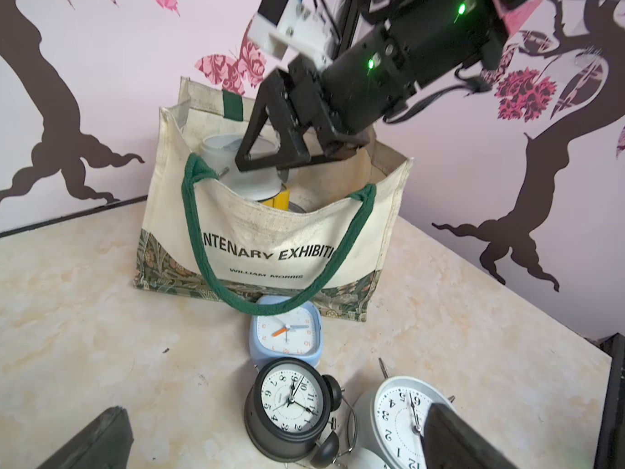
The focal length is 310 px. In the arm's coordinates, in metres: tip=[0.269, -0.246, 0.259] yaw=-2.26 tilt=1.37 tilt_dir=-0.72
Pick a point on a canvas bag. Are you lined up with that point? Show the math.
Canvas bag: pixel (266, 235)
Spot straight below the gripper: below the picture
Error right in the picture ≈ 0.006 m
Error up in the picture ≈ 0.186 m
Picture right, in the arm's axes = (cos(yaw), sin(yaw)) = (cos(-2.26), sin(-2.26)) = (-0.636, -0.772)
Picture up, in the arm's axes = (-sin(yaw), cos(yaw)) = (0.772, -0.636)
Move = error right · picture right + error up · picture up = 0.006 · (-0.636, -0.772) + 0.186 · (0.772, -0.636) = (0.140, -0.123) m
New position = tip + move = (0.269, -0.246) + (0.140, -0.123) = (0.409, -0.369) m
Length of the move = √(0.140² + (-0.123)²) = 0.186 m
Lined up (within 0.02 m)? 0.186 ≥ 0.02, so no
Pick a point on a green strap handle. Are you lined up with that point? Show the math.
Green strap handle: pixel (204, 255)
Spot straight below the gripper: below the picture
Error right in the picture ≈ -0.051 m
Error up in the picture ≈ 0.191 m
Picture right, in the arm's axes = (cos(yaw), sin(yaw)) = (cos(-2.26), sin(-2.26)) = (-0.636, -0.772)
Picture up, in the arm's axes = (-sin(yaw), cos(yaw)) = (0.772, -0.636)
Move = error right · picture right + error up · picture up = -0.051 · (-0.636, -0.772) + 0.191 · (0.772, -0.636) = (0.180, -0.082) m
New position = tip + move = (0.269, -0.246) + (0.180, -0.082) = (0.449, -0.328) m
Length of the move = √(0.180² + (-0.082)²) = 0.198 m
Lined up (within 0.02 m)? 0.198 ≥ 0.02, so no
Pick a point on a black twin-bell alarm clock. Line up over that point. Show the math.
Black twin-bell alarm clock: pixel (287, 407)
Spot straight below the gripper: below the picture
Error right in the picture ≈ 0.050 m
Error up in the picture ≈ 0.109 m
Picture right, in the arm's axes = (cos(yaw), sin(yaw)) = (cos(-2.26), sin(-2.26)) = (-0.636, -0.772)
Picture up, in the arm's axes = (-sin(yaw), cos(yaw)) = (0.772, -0.636)
Move = error right · picture right + error up · picture up = 0.050 · (-0.636, -0.772) + 0.109 · (0.772, -0.636) = (0.052, -0.108) m
New position = tip + move = (0.269, -0.246) + (0.052, -0.108) = (0.321, -0.354) m
Length of the move = √(0.052² + (-0.108)²) = 0.120 m
Lined up to begin with (within 0.02 m)? 0.120 ≥ 0.02, so no
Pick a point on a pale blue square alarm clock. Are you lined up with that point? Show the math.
Pale blue square alarm clock: pixel (285, 333)
Spot straight below the gripper: below the picture
Error right in the picture ≈ 0.052 m
Error up in the picture ≈ 0.201 m
Picture right, in the arm's axes = (cos(yaw), sin(yaw)) = (cos(-2.26), sin(-2.26)) = (-0.636, -0.772)
Picture up, in the arm's axes = (-sin(yaw), cos(yaw)) = (0.772, -0.636)
Move = error right · picture right + error up · picture up = 0.052 · (-0.636, -0.772) + 0.201 · (0.772, -0.636) = (0.122, -0.168) m
New position = tip + move = (0.269, -0.246) + (0.122, -0.168) = (0.391, -0.414) m
Length of the move = √(0.122² + (-0.168)²) = 0.208 m
Lined up (within 0.02 m)? 0.208 ≥ 0.02, so no
